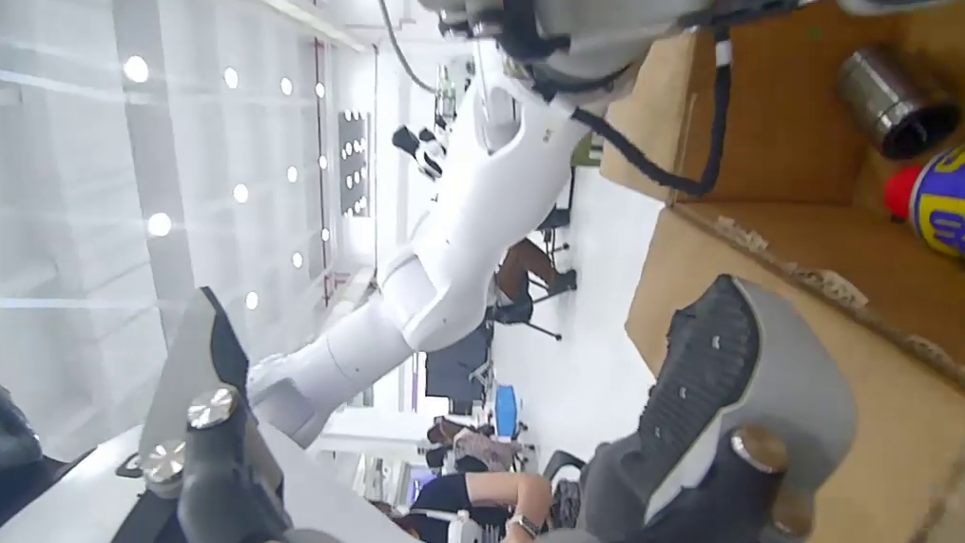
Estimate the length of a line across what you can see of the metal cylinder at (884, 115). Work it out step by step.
Physical size ≈ 4.5 cm
Edges: (868, 138), (911, 80)
Size in pixels = sqrt((911 - 868)^2 + (138 - 80)^2) = 72 px
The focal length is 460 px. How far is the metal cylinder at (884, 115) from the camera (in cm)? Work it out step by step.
Distance from the camera = focal length * physical size / size in pixels = 460 * 4.5 / 72 = 28.8 cm
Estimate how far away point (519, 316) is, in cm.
388.2
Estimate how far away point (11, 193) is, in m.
3.57
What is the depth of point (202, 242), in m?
5.16
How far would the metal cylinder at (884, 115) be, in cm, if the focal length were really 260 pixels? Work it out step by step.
Distance from the camera = focal length * physical size / size in pixels = 260 * 4.5 / 72 = 16.2 cm
